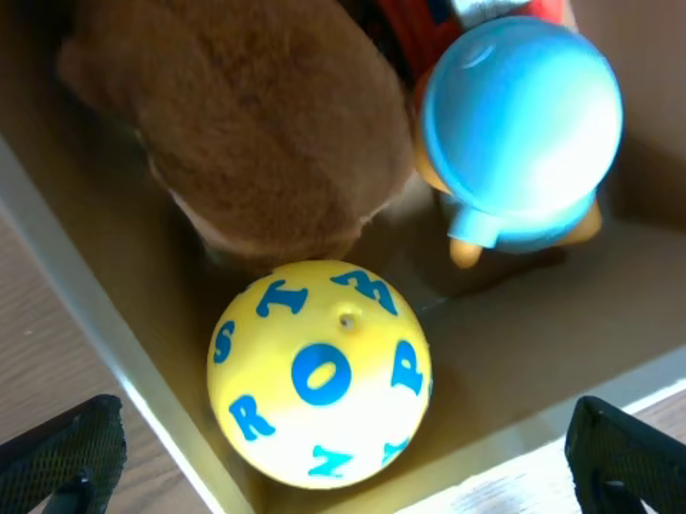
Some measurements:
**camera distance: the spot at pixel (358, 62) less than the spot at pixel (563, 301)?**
yes

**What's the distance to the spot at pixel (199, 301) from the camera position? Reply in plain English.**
The distance between the camera and the spot at pixel (199, 301) comes out to 17.3 centimetres.

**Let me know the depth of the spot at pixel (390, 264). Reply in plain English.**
The range from the camera to the spot at pixel (390, 264) is 21.0 centimetres.

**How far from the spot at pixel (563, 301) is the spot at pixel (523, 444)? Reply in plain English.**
The spot at pixel (563, 301) lies at a distance from the spot at pixel (523, 444) of about 6.8 centimetres.

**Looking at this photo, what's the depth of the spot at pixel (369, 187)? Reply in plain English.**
Measured from the camera, the spot at pixel (369, 187) is 12.7 centimetres away.

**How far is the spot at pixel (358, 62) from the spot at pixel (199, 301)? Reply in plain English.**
A string stretched from the spot at pixel (358, 62) to the spot at pixel (199, 301) would measure 10.4 centimetres.

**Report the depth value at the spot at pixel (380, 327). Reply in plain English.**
The spot at pixel (380, 327) sits 11.5 centimetres from the camera.

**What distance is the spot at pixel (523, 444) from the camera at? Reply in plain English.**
The image puts the spot at pixel (523, 444) at a depth of 12.8 centimetres.

